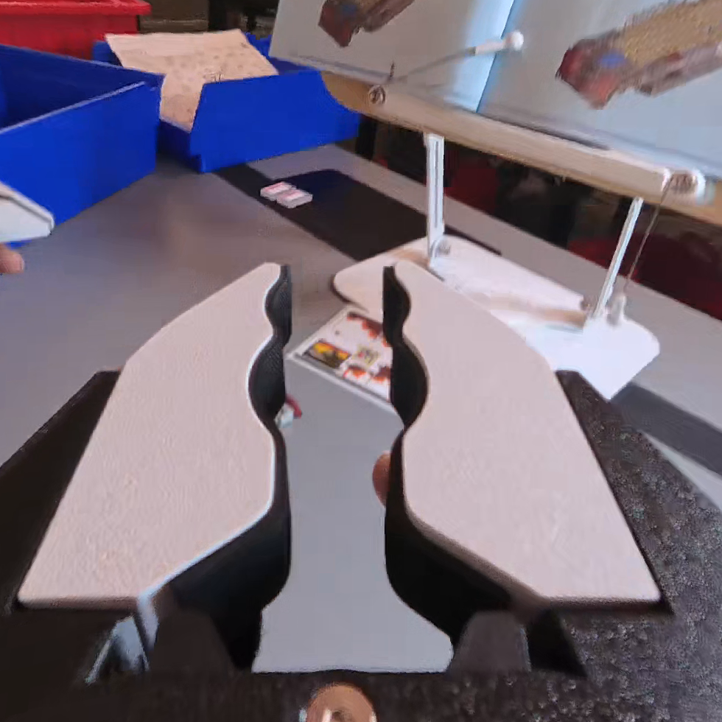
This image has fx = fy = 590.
Question: Find the depth of point (404, 650).
Answer: about 262 mm

Question: How much further from the camera does point (565, 203) appear to be than point (697, 506)?
Answer: about 2018 mm

Question: Depth reading at point (116, 660)?
Answer: about 62 mm

Question: What depth would a depth sensor at the camera report for point (17, 570)?
Answer: about 66 mm

Question: Tell me how far into the scene point (48, 531) sits, measured from the camera.
Answer: about 70 mm

Question: is point (381, 230) closer than 1100 mm to the camera
Answer: yes

